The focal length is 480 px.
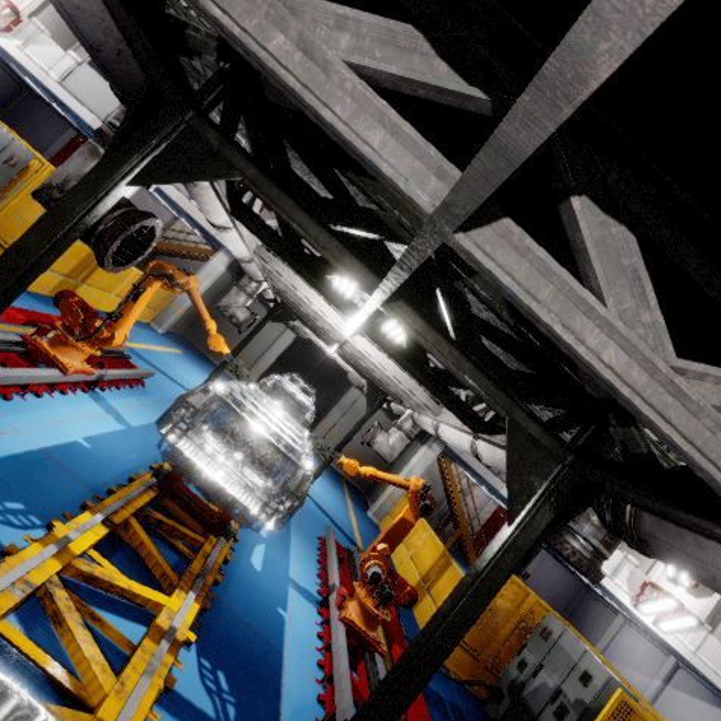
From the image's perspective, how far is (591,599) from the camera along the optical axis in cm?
3016

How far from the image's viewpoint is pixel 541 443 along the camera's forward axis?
3864mm

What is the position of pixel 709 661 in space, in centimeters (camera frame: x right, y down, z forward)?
(1354, 1155, 1890)

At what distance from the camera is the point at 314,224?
373 centimetres

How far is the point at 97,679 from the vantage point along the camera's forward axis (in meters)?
3.48

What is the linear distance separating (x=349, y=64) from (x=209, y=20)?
533 mm

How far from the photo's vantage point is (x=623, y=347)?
5.97 ft

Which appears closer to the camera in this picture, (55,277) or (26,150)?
(26,150)

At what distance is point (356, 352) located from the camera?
9767 millimetres

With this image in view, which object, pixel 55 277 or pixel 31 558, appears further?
pixel 55 277

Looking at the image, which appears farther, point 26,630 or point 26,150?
point 26,150

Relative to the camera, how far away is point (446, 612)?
3.52 meters

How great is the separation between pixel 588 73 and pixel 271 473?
901 centimetres

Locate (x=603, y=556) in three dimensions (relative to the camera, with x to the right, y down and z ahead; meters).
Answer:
(1.76, 1.40, 3.51)

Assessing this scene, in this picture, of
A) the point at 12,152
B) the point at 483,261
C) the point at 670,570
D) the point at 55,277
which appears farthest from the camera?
the point at 670,570

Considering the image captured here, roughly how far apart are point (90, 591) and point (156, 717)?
1.20m

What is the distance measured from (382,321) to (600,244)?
5622 millimetres

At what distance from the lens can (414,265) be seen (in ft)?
7.65

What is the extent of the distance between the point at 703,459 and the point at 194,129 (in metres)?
3.81

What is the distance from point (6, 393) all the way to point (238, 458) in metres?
3.99

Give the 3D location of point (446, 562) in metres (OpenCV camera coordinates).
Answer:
(2.11, 4.88, 12.01)

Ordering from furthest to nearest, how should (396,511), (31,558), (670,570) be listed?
(670,570) → (396,511) → (31,558)

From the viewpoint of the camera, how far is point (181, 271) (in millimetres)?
7170
